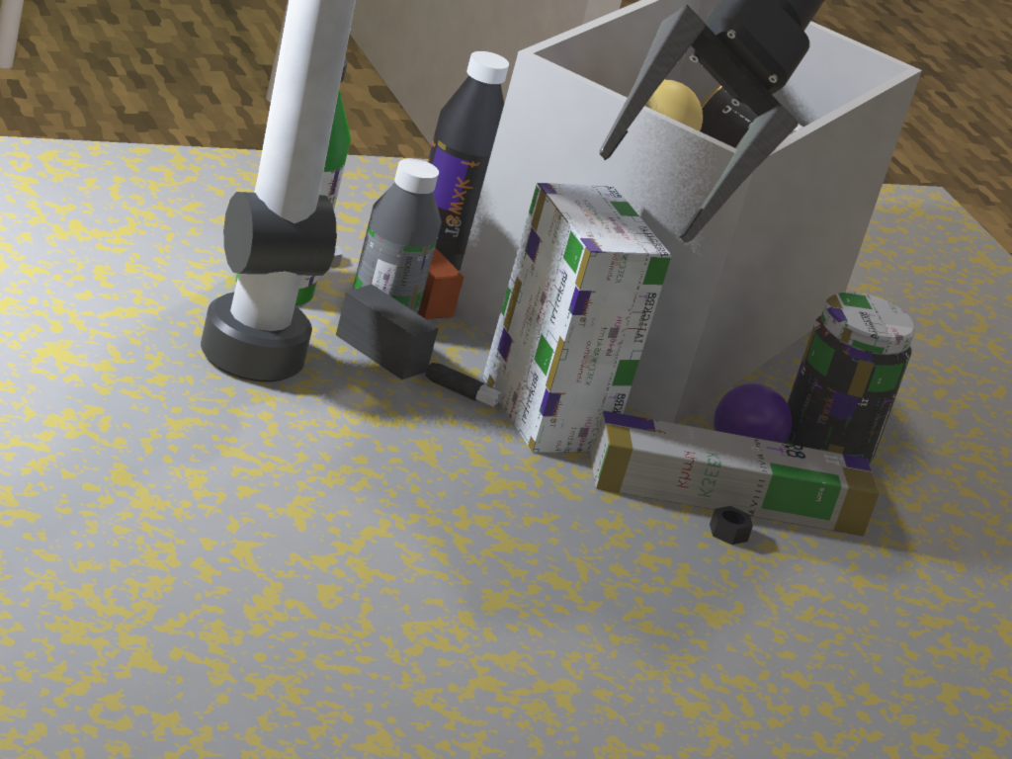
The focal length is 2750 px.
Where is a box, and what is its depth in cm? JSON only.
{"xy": [732, 473], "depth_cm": 192.0}
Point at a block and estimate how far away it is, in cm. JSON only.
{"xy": [386, 331], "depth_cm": 198.5}
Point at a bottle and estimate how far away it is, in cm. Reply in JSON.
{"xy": [402, 235], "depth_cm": 199.9}
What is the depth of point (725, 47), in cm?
150.7
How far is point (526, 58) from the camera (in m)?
1.989
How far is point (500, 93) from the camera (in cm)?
210.5
